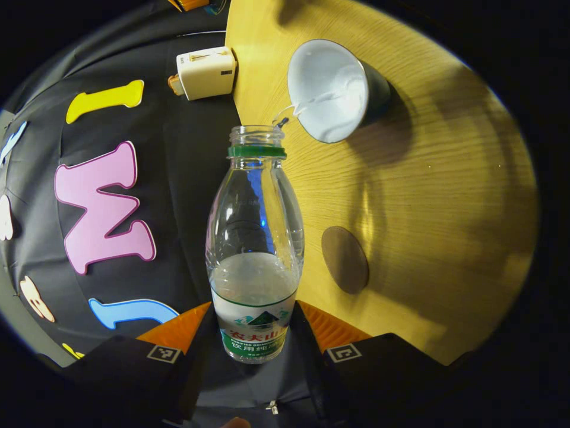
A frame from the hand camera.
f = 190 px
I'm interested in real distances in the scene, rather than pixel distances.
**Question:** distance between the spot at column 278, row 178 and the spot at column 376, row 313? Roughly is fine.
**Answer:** approx. 17 centimeters

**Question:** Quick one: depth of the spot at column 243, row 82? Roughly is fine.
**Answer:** approx. 37 centimeters

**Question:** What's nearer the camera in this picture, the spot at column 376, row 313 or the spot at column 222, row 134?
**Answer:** the spot at column 376, row 313

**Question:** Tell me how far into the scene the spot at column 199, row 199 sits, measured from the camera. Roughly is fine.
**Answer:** approx. 43 centimeters

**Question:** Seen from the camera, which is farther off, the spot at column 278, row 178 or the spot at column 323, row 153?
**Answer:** the spot at column 323, row 153

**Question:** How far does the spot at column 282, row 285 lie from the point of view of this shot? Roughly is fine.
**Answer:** approx. 10 centimeters

